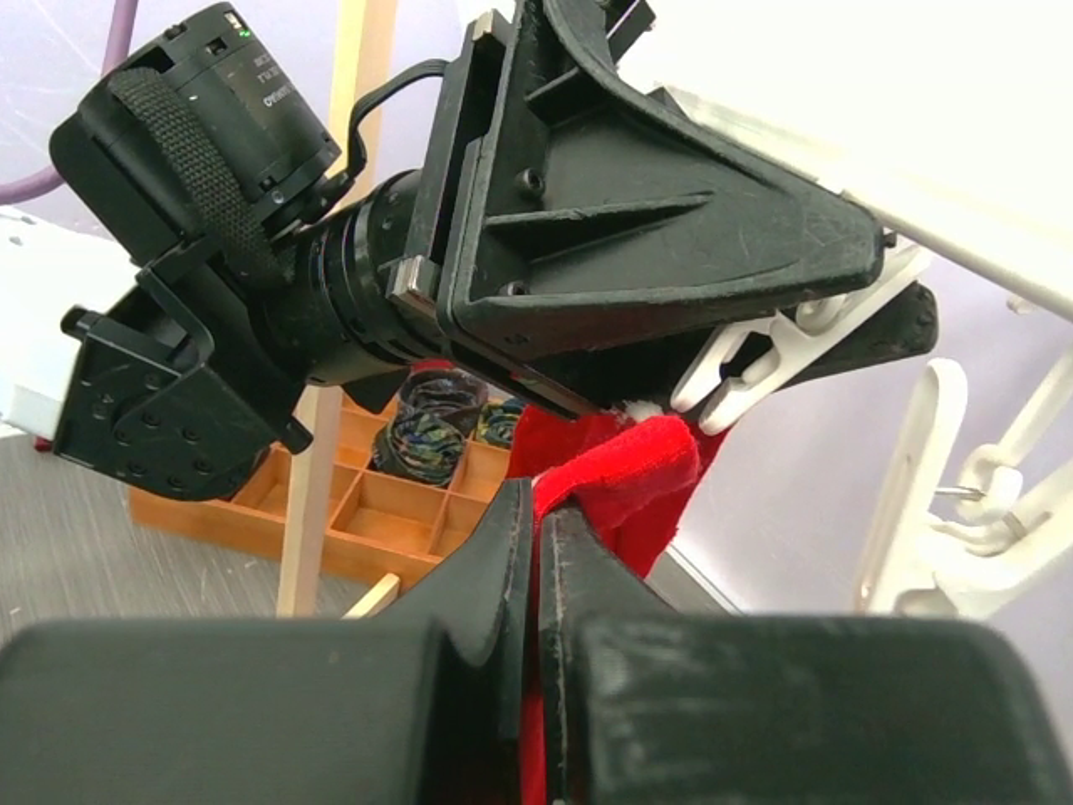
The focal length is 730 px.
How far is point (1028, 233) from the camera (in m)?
0.10
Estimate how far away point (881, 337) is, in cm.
14.4
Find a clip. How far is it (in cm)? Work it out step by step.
Location: (944, 566)
Endpoints: (917, 385), (1045, 572)
Size in pixels = √((1045 − 917)² + (572 − 385)²) = 227 px
Real size ≈ 3.2 cm
Depth = focal length × real size / size in pixels = 730 × 3.2 / 227 = 10.3 cm
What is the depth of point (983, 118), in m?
0.50
